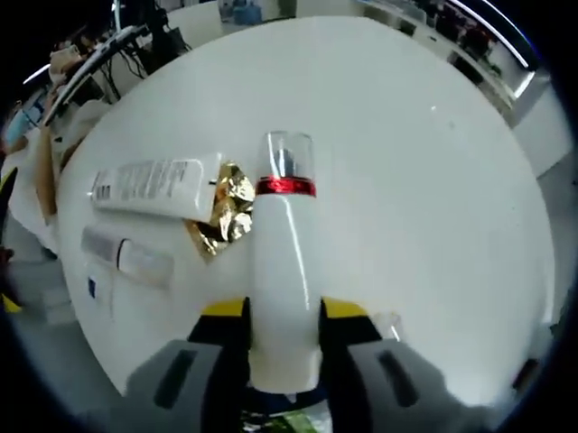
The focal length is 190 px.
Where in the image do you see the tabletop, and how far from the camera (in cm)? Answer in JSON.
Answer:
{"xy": [433, 180], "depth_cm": 15.0}

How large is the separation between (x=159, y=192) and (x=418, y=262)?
21.7 cm

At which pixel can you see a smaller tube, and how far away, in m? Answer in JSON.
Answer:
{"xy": [126, 255], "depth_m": 0.103}

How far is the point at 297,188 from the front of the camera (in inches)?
4.24

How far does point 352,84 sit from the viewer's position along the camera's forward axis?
0.191 m

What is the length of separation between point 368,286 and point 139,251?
17.4cm

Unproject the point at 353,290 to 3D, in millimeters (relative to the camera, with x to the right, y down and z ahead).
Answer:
(48, 55, 123)

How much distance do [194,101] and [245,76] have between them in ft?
0.242

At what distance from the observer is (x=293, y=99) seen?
0.179 metres

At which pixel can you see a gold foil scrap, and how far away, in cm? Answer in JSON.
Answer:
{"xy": [223, 212], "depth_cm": 14.0}

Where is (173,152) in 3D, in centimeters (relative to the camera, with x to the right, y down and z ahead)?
(-11.4, -6.4, 16.1)

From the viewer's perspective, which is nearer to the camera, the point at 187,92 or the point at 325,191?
the point at 325,191

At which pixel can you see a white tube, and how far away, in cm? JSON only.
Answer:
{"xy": [153, 185], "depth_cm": 12.4}

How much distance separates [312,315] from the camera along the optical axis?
8.8cm

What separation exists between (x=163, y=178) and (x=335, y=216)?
0.457 ft

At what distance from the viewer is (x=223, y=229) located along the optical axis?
0.136m

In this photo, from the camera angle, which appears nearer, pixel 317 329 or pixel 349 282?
pixel 317 329

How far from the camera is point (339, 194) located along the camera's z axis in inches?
5.70

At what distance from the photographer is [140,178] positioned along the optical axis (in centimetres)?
12.5

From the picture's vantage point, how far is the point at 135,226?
0.138 metres

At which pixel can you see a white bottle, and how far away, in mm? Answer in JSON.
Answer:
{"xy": [284, 280], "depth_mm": 93}

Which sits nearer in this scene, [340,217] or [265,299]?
[265,299]
